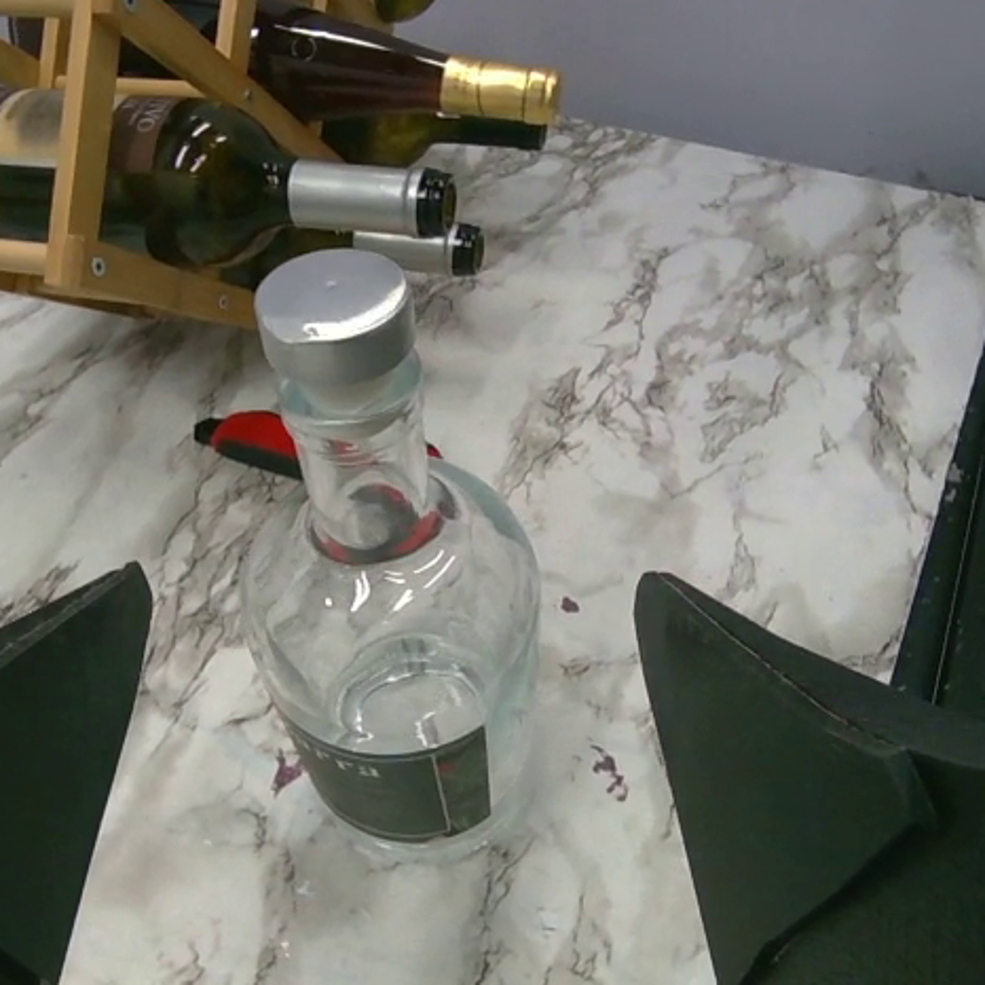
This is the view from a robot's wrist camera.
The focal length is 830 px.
the light-brown wooden lattice wine rack near (89, 7) side relative to gripper (left/right):
Left.
finger-to-silver cap near (332, 309) gap:
6.0 cm.
the light-brown wooden lattice wine rack near (89, 7) forward separation from fingertips along the gripper's axis:
26.4 cm.
